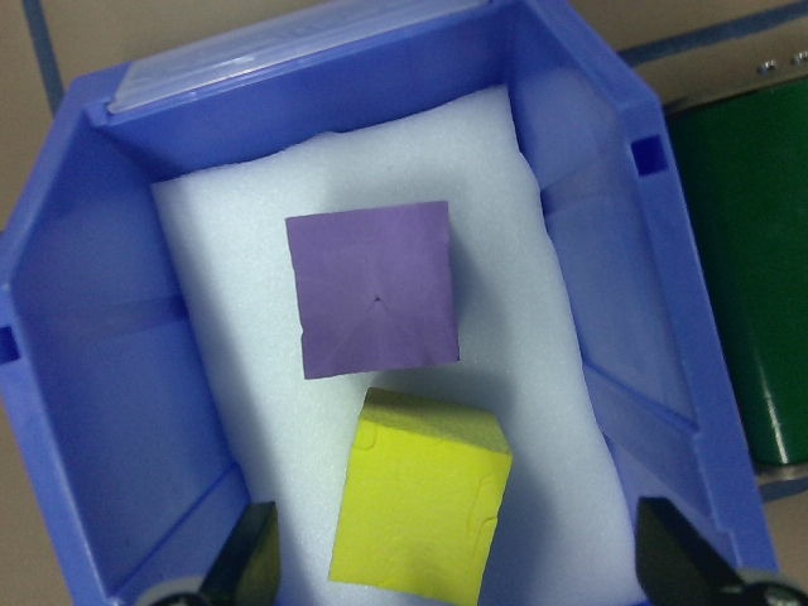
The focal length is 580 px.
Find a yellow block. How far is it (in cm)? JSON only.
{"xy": [424, 506], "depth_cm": 21.3}
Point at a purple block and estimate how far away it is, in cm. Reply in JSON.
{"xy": [370, 287], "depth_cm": 20.8}
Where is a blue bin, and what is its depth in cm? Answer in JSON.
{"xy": [76, 380], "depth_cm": 18.6}
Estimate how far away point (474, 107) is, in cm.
26.3
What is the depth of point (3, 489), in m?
0.315
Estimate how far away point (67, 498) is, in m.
0.171
